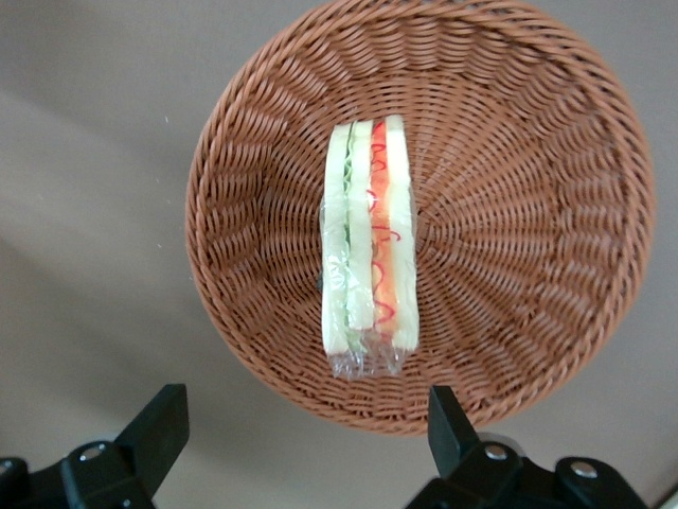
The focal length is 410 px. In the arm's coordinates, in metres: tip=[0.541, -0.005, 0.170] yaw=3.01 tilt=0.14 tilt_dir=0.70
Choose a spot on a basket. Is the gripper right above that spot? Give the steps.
Basket: pixel (528, 147)
Going straight down, the gripper lands at: (324, 343)
Error right in the picture ≈ 0.127 m
Error up in the picture ≈ 0.092 m
Picture right, in the arm's axes = (cos(yaw), sin(yaw)) = (cos(3.01), sin(3.01)) = (-0.991, 0.131)
Picture up, in the arm's axes = (-sin(yaw), cos(yaw)) = (-0.131, -0.991)
Move = error right × picture right + error up × picture up = 0.127 × (-0.991, 0.131) + 0.092 × (-0.131, -0.991) = (-0.138, -0.075) m
New position = tip + move = (0.541, -0.005) + (-0.138, -0.075) = (0.403, -0.080) m
Length of the move = √((-0.138)² + (-0.075)²) = 0.157 m
Lined up (within 0.02 m)? 0.157 ≥ 0.02, so no
